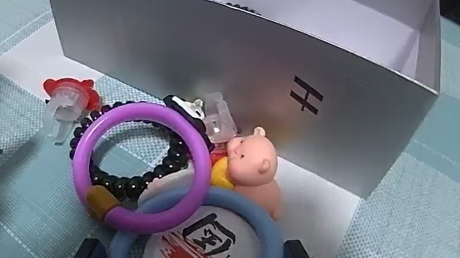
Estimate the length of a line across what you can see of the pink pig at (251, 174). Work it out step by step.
Physical size: about 1.7 cm
Edge pixels: (228, 177), (275, 172)
Size in the image = sqrt((275 - 228)^2 + (177 - 172)^2) = 47 px
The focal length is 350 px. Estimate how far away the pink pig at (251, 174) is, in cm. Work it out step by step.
Distance from the camera = focal length * physical size / size in the image = 350 * 1.7 / 47 = 12.7 cm
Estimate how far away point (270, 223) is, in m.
0.115
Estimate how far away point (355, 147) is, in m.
0.122
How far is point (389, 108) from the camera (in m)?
0.103
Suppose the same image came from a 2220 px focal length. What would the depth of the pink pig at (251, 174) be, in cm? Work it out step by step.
Distance from the camera = focal length * physical size / size in the image = 2220 * 1.7 / 47 = 80.3 cm
